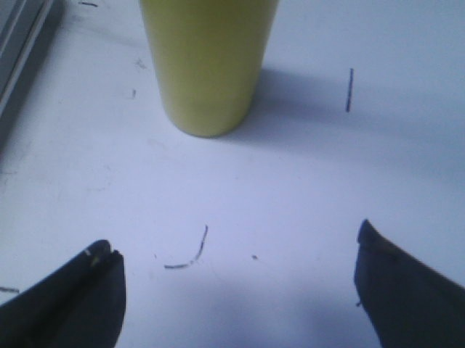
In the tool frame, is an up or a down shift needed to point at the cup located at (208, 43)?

Up.

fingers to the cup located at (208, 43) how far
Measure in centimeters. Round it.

About 9 cm.

